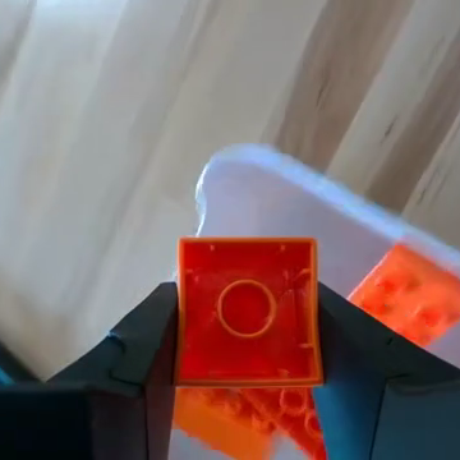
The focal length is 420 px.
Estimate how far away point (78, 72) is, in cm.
30.3
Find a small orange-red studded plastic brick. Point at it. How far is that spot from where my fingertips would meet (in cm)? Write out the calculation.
Where the fingertips would meet: pixel (242, 306), depth ≈ 11.0 cm
Small orange-red studded plastic brick: pixel (247, 276), depth ≈ 9.5 cm
Forward = object depth - fingertip depth = 9.5 - 11.0 = -1.5 cm
Right of the fingertips ≈ 0.0 cm
Down from the fingertips ≈ -0.9 cm
Distance = √(forward² + right² + down²) = √((-1.5)² + 0.0² + (-0.9)²) = 1.7 cm
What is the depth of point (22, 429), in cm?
3.5
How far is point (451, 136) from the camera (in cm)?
19.9
